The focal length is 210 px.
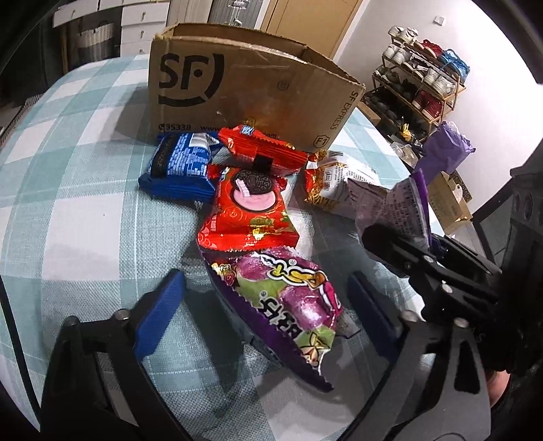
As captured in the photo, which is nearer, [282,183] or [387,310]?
[387,310]

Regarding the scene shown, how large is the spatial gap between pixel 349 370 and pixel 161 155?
8.59 inches

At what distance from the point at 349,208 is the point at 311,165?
59 millimetres

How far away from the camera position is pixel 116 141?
0.17 m

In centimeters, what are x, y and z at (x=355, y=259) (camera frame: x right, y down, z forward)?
(8.2, 4.3, 17.6)

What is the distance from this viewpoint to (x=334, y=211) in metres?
0.19

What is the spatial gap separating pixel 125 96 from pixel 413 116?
69.03 inches

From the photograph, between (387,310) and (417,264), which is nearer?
(387,310)

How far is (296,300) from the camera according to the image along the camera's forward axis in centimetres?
7.8

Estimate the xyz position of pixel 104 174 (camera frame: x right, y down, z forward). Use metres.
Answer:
(-0.146, -0.034, 0.145)

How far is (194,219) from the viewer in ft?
0.50

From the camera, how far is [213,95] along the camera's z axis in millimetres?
150

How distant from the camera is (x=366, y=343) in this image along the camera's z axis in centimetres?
13.2

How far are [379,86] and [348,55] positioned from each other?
80.6 centimetres

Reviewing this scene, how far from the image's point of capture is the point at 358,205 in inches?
5.78

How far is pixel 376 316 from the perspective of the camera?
0.232 feet

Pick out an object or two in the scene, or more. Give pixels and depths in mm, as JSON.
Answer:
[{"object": "red Oreo pack", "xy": [247, 210], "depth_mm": 126}, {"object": "red wafer pack", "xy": [261, 150], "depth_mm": 145}, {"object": "open SF cardboard box", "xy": [244, 88], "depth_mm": 151}, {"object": "purple candy bag", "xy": [281, 298], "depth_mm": 81}, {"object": "blue pack", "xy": [179, 167], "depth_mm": 136}, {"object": "shoe rack", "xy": [420, 78], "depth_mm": 896}]

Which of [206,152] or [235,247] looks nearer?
[235,247]
